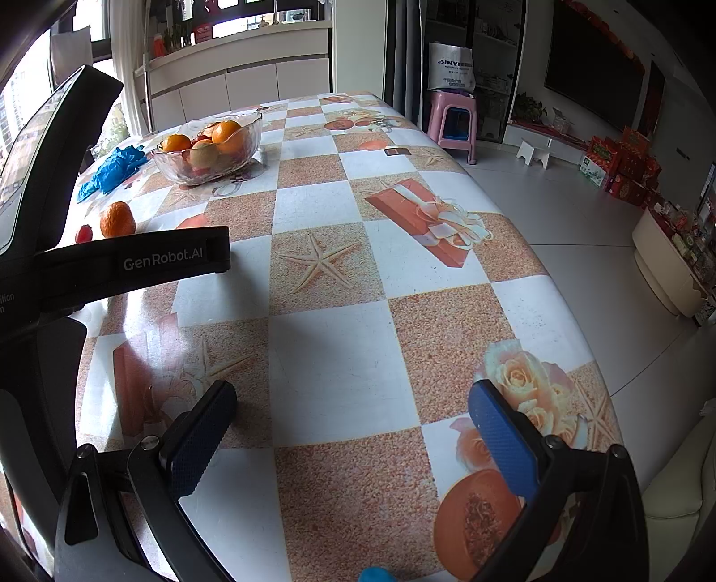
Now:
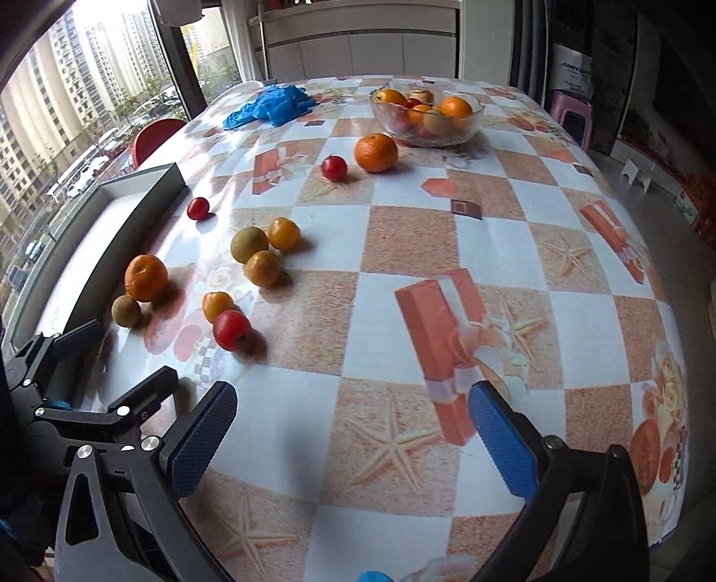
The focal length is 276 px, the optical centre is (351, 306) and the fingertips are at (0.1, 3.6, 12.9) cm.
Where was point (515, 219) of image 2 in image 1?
[259, 236]
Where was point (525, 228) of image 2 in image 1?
[267, 244]
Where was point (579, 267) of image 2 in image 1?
[333, 276]
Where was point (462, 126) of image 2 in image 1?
[231, 149]
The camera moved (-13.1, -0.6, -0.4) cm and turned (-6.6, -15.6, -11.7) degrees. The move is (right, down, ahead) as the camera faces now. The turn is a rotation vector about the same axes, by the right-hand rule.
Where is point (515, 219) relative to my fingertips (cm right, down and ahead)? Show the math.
Same point in image 1: (259, 236)
Lens distortion: too large to triangulate
Depth by eye ~ 18.2 cm
Right of the camera ~ 12.9 cm
Down from the camera ~ -6.8 cm
Offset = (right, down, depth) - fingertips = (12.9, -6.8, 18.2) - (0.1, 3.6, 12.9) = (12.8, -10.4, 5.3) cm
Between the fingers? no
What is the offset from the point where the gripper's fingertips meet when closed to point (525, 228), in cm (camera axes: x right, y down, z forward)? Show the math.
Same point in image 1: (267, 244)
Lens distortion: too large to triangulate
Depth by eye ~ 17.6 cm
Right of the camera ~ 13.5 cm
Down from the camera ~ -6.0 cm
Offset = (right, down, depth) - fingertips = (13.5, -6.0, 17.6) - (0.1, 3.6, 12.9) = (13.4, -9.6, 4.7) cm
Between the fingers? no
